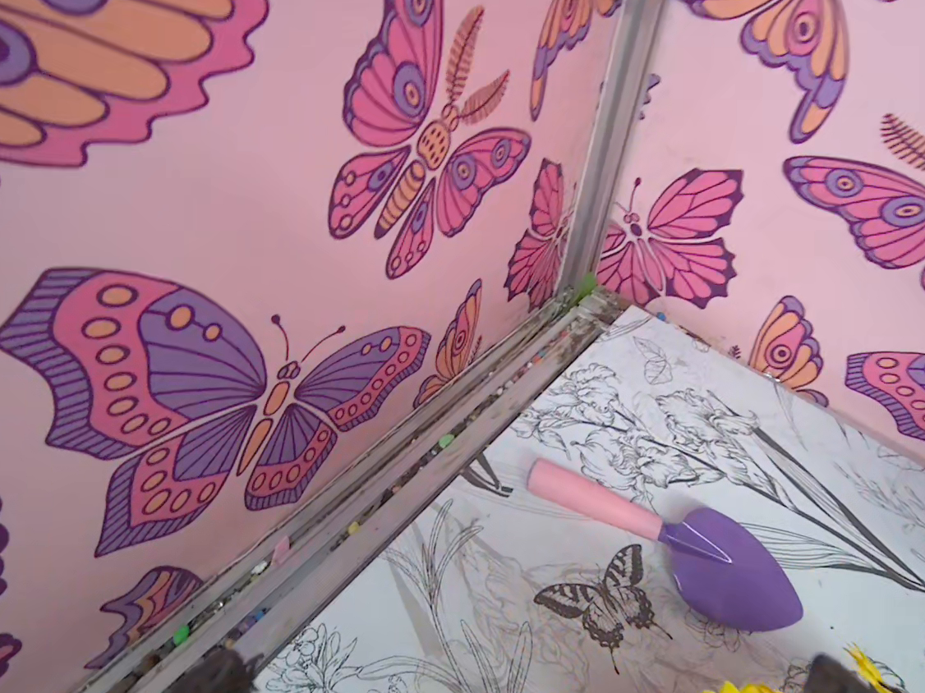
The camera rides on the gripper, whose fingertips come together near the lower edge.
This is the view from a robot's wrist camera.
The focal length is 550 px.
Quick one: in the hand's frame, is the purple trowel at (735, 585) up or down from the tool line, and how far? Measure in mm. You'd move 207 millimeters down.
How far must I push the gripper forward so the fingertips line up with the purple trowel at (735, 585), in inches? Around 8.5 inches to go.
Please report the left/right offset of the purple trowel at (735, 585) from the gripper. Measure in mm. Roughly 145 millimeters to the right.
